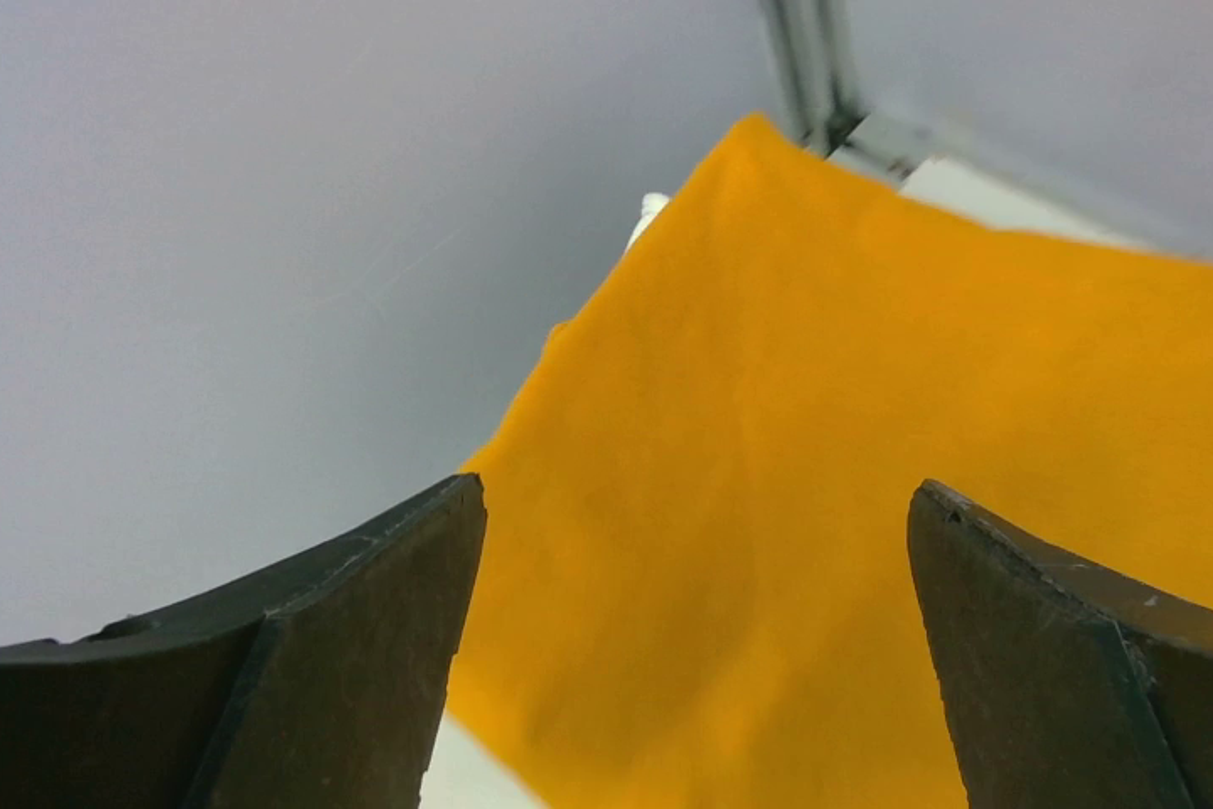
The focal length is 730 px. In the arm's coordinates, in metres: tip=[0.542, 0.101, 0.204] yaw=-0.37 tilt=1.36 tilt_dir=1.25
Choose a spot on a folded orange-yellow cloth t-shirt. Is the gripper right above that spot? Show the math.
Folded orange-yellow cloth t-shirt: pixel (1006, 474)
Spot straight below the gripper: (762, 597)
Error right in the image ~ 0.078 m
Error up in the image ~ 0.034 m
Image right, in the arm's axes = (cos(yaw), sin(yaw)) = (cos(-0.37), sin(-0.37)) = (0.932, -0.362)
Image up, in the arm's axes = (-sin(yaw), cos(yaw)) = (0.362, 0.932)
Move = error right * image right + error up * image up = 0.078 * (0.932, -0.362) + 0.034 * (0.362, 0.932) = (0.085, 0.003) m
Goal = tip + move = (0.542, 0.101) + (0.085, 0.003) = (0.627, 0.104) m
Length of the move = sqrt(0.085**2 + 0.003**2) = 0.085 m
Lined up (within 0.02 m)? 0.085 >= 0.02, so no
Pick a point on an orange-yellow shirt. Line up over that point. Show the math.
Orange-yellow shirt: pixel (972, 371)
Spot straight below the gripper: (762, 597)
Error right in the image ~ 0.074 m
Error up in the image ~ 0.071 m
Image right, in the arm's axes = (cos(yaw), sin(yaw)) = (cos(-0.37), sin(-0.37)) = (0.932, -0.362)
Image up, in the arm's axes = (-sin(yaw), cos(yaw)) = (0.362, 0.932)
Move = error right * image right + error up * image up = 0.074 * (0.932, -0.362) + 0.071 * (0.362, 0.932) = (0.095, 0.039) m
Goal = tip + move = (0.542, 0.101) + (0.095, 0.039) = (0.637, 0.140) m
Length of the move = sqrt(0.095**2 + 0.039**2) = 0.103 m
Lined up already (within 0.02 m)? 0.103 >= 0.02, so no
